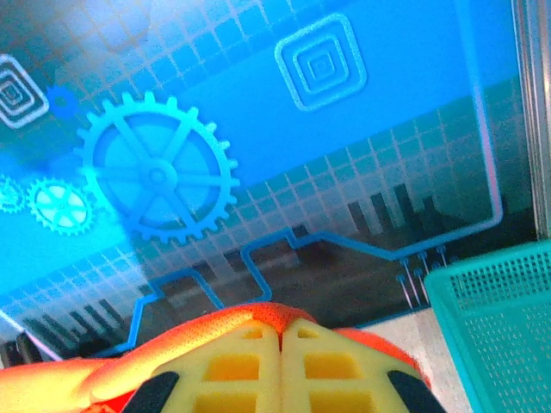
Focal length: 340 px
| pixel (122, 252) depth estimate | 677 millimetres |
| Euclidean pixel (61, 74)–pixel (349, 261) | 591 millimetres |
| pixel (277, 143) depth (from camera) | 556 millimetres |
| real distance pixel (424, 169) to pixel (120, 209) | 548 millimetres |
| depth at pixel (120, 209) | 628 millimetres |
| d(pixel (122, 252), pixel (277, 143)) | 388 millimetres |
